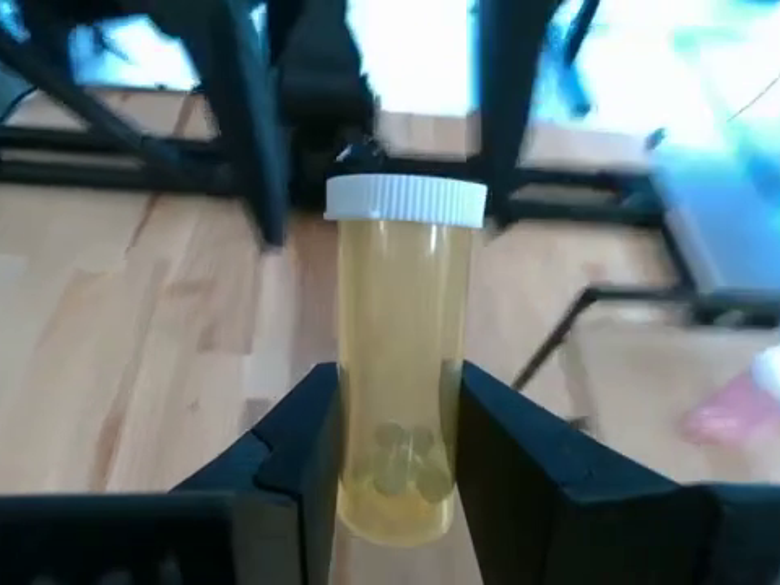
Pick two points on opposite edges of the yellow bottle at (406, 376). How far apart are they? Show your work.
Physical span: about 6.3 cm
Endpoints: (406, 176), (406, 545)
Span in pixels = 545 - 176 = 369 px
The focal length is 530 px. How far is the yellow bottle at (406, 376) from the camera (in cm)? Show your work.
Distance from the camera = focal length * physical span / span in pixels = 530 * 6.3 / 369 = 9.0 cm
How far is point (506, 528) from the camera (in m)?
0.07
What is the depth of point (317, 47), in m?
0.43
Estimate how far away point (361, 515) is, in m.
0.09
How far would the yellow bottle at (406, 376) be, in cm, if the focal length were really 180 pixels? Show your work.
Distance from the camera = focal length * physical span / span in pixels = 180 * 6.3 / 369 = 3.1 cm
